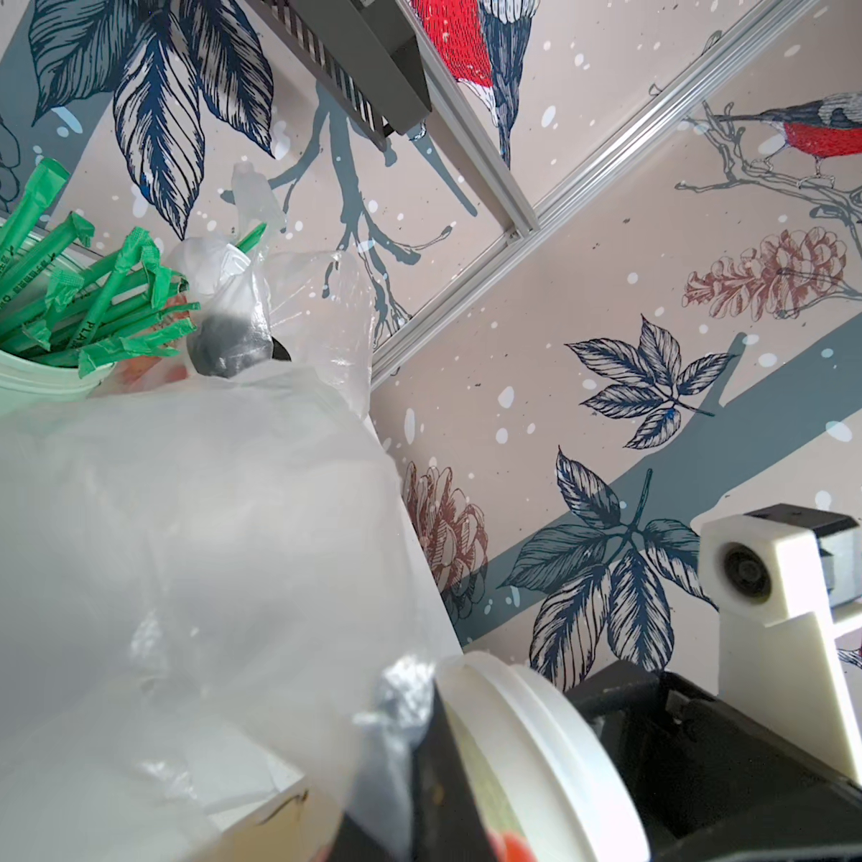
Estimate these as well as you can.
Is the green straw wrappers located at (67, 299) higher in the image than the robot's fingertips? Yes.
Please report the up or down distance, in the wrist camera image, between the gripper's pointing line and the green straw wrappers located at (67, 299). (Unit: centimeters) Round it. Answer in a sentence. In the eye-in-hand camera, the up/down gap between the gripper's aim and the green straw wrappers located at (67, 299) is 3 centimeters up.
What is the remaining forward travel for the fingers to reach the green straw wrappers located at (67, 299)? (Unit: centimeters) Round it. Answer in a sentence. The fingertips would come level with the green straw wrappers located at (67, 299) after a forward move of 18 centimeters.
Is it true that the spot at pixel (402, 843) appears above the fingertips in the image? No.
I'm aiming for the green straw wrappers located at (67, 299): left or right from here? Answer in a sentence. The lateral correction needed for the green straw wrappers located at (67, 299) is to the left.
